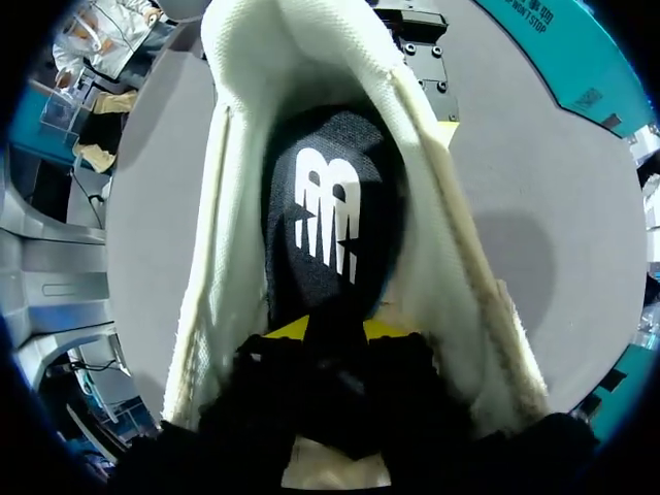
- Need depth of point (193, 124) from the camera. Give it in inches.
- about 6.7 in
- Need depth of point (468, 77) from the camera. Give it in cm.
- about 12.8 cm
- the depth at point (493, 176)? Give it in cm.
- about 12.2 cm
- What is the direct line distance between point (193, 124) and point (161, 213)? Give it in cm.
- about 9.7 cm
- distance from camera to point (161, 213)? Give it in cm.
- about 16.7 cm
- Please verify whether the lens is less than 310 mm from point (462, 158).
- yes
